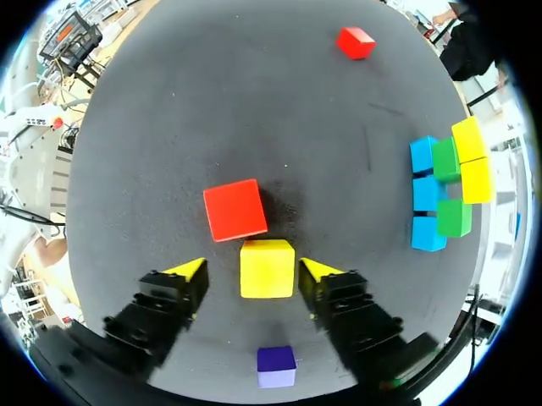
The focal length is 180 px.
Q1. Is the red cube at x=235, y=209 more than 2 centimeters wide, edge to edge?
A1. Yes

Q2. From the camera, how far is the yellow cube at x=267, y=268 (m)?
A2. 0.090 meters

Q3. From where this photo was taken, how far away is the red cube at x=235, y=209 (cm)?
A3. 9.3 centimeters

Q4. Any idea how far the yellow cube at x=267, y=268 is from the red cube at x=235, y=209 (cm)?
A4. 3.6 centimeters

